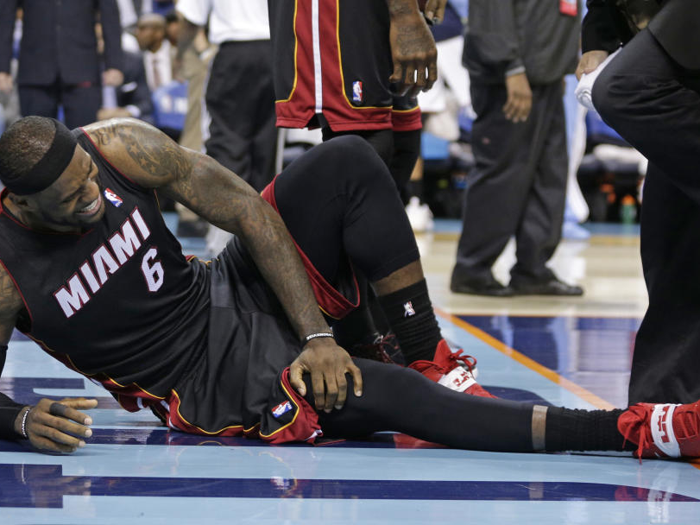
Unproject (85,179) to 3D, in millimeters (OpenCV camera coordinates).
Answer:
(-608, -191, 5003)

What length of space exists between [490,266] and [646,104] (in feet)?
23.7

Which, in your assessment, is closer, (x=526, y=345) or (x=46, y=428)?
(x=46, y=428)

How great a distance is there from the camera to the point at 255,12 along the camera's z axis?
12.5 m

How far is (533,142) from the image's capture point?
39.7 ft

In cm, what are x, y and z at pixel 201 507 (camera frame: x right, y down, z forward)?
(-30, 50, 443)

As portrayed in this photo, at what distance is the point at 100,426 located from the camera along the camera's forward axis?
5.98 meters

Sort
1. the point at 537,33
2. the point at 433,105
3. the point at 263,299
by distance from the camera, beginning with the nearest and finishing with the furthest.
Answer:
the point at 263,299, the point at 537,33, the point at 433,105

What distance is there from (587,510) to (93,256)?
145 cm

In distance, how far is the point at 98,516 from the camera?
428 centimetres

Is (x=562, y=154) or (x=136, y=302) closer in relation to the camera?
(x=136, y=302)

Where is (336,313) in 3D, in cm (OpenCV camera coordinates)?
(-4, 14, 611)

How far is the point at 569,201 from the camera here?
20533 mm

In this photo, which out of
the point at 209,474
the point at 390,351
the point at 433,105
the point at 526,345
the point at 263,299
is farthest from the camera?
the point at 433,105

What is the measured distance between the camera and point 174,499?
179 inches

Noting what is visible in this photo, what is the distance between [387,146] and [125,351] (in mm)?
1933

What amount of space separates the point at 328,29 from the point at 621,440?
234 cm

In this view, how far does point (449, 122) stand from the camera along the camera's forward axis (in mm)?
21462

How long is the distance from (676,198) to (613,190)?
19.1m

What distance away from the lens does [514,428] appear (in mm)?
5324

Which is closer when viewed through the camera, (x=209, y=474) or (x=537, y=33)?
(x=209, y=474)

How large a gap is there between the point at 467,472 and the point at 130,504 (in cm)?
97

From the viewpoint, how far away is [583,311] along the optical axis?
11119 mm
